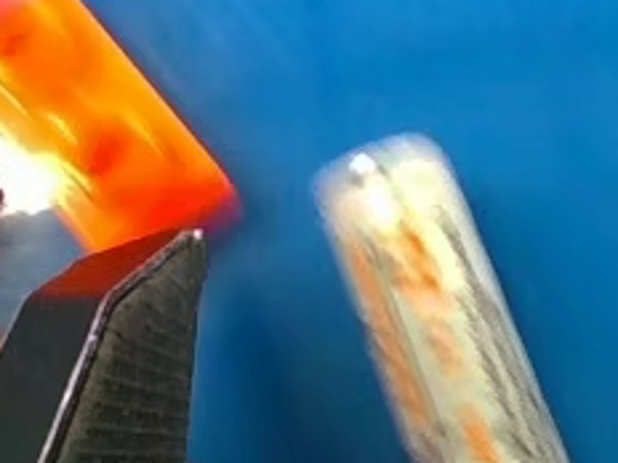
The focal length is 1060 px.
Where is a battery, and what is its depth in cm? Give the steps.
Position in the image: (470, 395)
Edges: (398, 430), (534, 376)
Apparent size = sqrt((534 - 398)^2 + (430 - 376)^2) = 146 px
Real size ≈ 1.5 cm
Distance = focal length * real size / apparent size = 1060 * 1.5 / 146 = 10.9 cm
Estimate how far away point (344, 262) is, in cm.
11.7
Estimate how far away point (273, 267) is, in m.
0.121
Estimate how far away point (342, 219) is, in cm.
11.5
